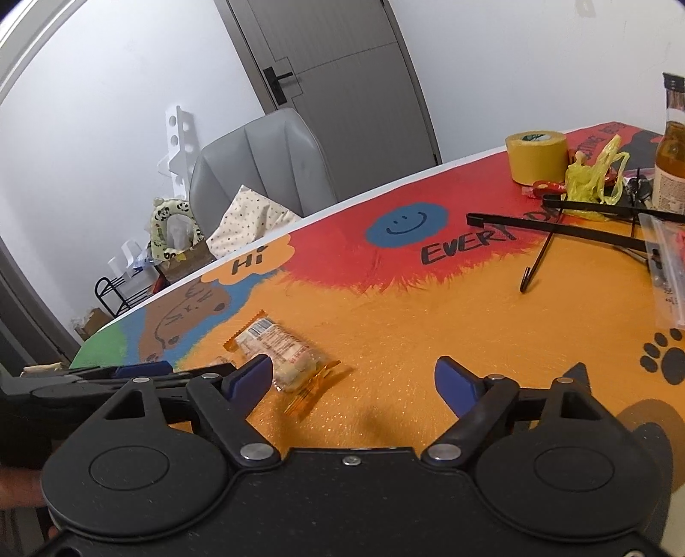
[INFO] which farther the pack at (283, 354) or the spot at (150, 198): The spot at (150, 198).
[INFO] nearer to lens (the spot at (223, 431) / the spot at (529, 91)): The spot at (223, 431).
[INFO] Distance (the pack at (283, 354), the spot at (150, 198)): 197.5 centimeters.
